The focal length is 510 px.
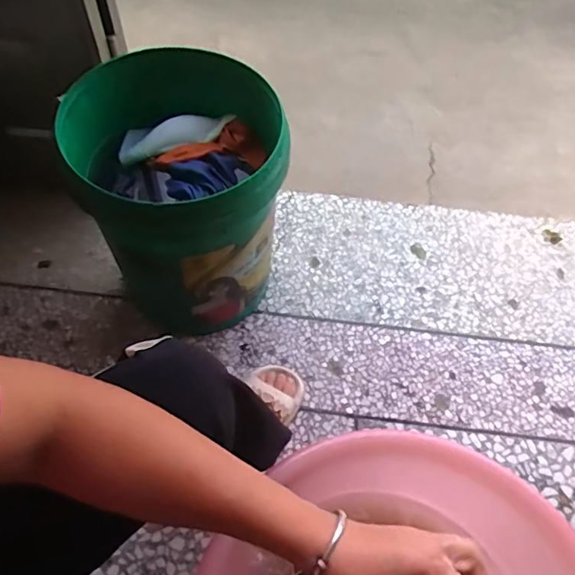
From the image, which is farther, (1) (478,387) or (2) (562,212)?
(2) (562,212)

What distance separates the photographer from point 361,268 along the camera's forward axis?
1.03 metres

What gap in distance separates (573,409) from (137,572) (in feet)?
2.50

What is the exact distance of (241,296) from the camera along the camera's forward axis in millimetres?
885

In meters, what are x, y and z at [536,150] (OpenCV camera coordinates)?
(0.613, -0.338, 1.266)

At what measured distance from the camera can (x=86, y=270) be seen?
1041 millimetres

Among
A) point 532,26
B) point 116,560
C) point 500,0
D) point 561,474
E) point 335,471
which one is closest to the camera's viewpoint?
point 335,471

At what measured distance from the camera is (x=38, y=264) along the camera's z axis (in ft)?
3.42

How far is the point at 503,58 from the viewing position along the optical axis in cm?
156.7

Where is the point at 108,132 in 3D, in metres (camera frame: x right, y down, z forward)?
(-0.293, -0.253, 0.825)

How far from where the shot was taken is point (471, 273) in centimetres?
103.4

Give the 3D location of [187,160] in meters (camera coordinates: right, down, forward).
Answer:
(-0.157, -0.200, 0.798)

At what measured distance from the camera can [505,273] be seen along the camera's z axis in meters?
1.04

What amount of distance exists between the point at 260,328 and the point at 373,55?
1.07 m

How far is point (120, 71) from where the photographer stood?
802 millimetres

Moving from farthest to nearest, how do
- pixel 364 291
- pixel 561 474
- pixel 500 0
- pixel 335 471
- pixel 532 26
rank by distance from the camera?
pixel 500 0
pixel 532 26
pixel 364 291
pixel 561 474
pixel 335 471

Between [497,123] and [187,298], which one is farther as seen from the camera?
[497,123]

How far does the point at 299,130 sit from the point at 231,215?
691 mm

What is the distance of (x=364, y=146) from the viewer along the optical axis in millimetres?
1287

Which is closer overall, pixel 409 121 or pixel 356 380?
pixel 356 380

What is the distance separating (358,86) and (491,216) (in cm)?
64.0

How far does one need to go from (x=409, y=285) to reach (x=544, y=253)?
310mm

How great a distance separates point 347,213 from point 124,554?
2.523 ft
